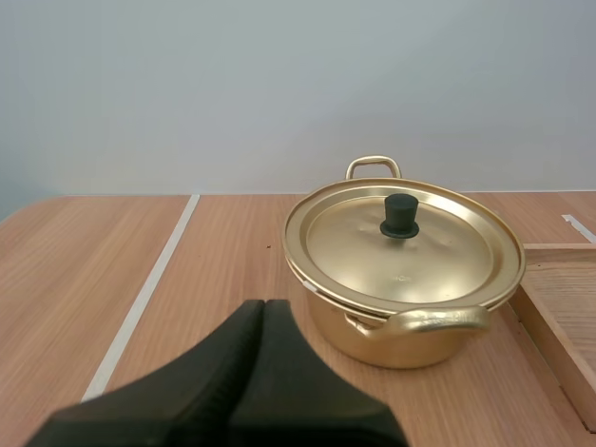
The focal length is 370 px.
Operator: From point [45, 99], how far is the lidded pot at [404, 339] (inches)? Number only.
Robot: 18.1
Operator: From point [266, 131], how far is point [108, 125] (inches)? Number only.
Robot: 7.4
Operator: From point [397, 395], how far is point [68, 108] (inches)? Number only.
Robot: 17.8
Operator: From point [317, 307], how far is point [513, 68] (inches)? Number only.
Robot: 13.3
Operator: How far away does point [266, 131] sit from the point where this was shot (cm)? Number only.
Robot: 43.8
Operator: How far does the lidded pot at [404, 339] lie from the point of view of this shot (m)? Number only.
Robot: 0.220
